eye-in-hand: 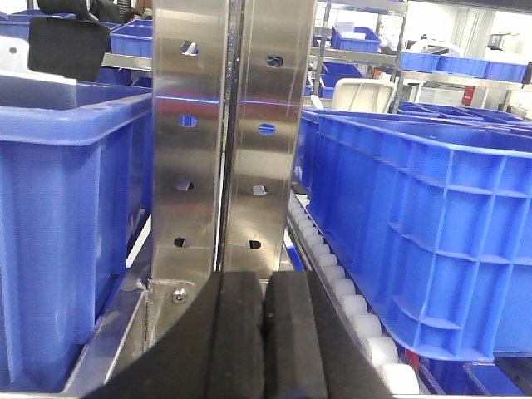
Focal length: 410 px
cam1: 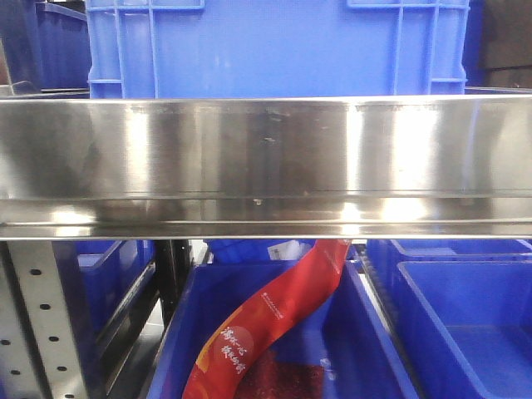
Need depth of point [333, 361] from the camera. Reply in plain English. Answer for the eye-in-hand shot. About 0.074 meters.
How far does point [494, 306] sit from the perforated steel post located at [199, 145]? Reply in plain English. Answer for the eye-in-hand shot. About 0.245 meters apart.
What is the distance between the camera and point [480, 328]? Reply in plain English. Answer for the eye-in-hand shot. The depth is 0.309 meters.
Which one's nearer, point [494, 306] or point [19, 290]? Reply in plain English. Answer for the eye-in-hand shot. Point [19, 290] is the nearer one.
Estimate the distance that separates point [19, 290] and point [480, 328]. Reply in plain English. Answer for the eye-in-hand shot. Somewhere around 0.312 meters.
